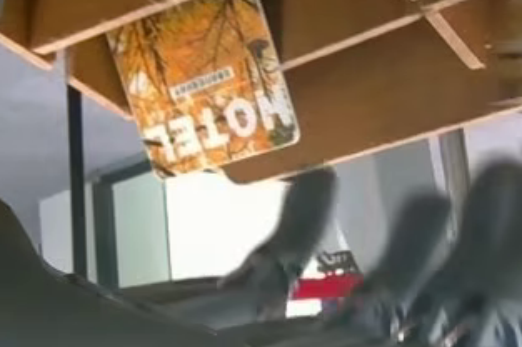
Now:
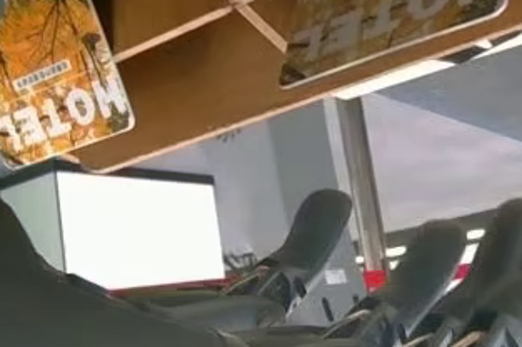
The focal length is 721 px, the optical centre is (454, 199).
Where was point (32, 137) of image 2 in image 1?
[187, 148]
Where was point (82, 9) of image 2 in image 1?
[251, 14]
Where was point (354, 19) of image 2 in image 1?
out of view
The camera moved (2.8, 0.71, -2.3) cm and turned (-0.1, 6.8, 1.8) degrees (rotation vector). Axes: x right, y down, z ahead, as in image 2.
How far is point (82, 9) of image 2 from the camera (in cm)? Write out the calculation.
Match in image 1: (251, 14)
Lens distortion: small
With the camera's turn undone = (251, 14) rotated by (0.1, -6.8, -1.8) degrees = (149, 13)
Parallax in x = 149 - 82 = 67 px
Pixels from centre = 149 - 454 = -305 px
Depth = (focal length * move right - pixels from centre * move ahead) / parallax = (721 * 2.8 - (-305) * (-2.3)) / 67 = (2018.8 - 701.5) / 67 = 1317.3 / 67 = 19.7 cm
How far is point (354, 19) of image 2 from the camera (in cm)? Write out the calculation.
Match in image 1: out of view, so can't triangulate
Depth ~ 15.6 cm
